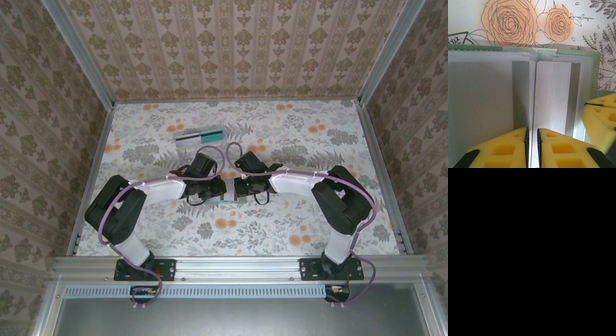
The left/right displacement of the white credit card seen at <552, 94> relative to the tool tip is 1.5 cm to the right.
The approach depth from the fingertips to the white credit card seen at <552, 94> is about 2.5 cm.
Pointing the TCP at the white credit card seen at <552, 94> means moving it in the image up.
